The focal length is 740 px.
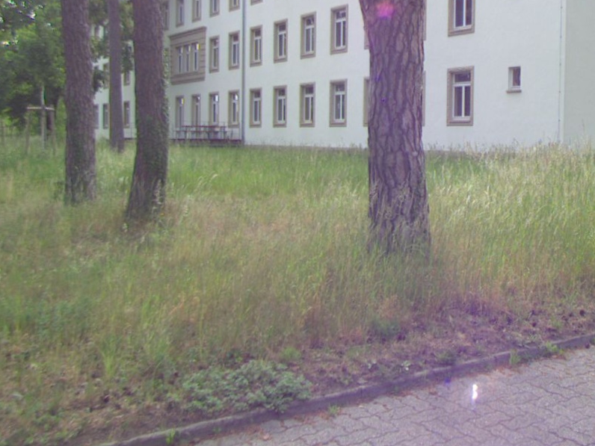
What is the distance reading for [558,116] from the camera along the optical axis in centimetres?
2441

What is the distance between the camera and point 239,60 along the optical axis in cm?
4531

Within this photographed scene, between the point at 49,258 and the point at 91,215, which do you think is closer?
the point at 49,258

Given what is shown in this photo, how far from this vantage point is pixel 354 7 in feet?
113

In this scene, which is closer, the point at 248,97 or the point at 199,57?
the point at 248,97

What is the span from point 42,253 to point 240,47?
38.8 metres

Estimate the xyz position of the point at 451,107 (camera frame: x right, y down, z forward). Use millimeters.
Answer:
(6194, -4436, 29156)

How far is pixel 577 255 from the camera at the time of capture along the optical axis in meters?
5.95

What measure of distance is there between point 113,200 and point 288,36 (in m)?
31.9

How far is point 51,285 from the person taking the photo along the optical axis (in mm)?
6346

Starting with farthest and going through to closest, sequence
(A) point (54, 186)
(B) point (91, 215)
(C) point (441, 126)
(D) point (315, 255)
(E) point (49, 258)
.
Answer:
(C) point (441, 126), (A) point (54, 186), (B) point (91, 215), (E) point (49, 258), (D) point (315, 255)

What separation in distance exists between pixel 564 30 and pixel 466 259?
68.7ft

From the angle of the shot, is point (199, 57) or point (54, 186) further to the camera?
point (199, 57)

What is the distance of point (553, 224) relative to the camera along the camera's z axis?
680cm

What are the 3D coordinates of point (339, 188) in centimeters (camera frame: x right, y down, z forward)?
(35, -27, 608)

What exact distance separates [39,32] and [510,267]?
47.1 metres

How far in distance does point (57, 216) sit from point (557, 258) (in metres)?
5.38

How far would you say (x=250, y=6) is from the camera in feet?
144

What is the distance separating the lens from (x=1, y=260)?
739 centimetres

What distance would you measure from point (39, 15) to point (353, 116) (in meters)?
25.2

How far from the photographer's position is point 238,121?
150 ft

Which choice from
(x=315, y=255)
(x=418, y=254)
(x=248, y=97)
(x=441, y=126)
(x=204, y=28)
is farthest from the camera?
(x=204, y=28)

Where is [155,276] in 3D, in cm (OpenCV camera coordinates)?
(-112, 40, 625)
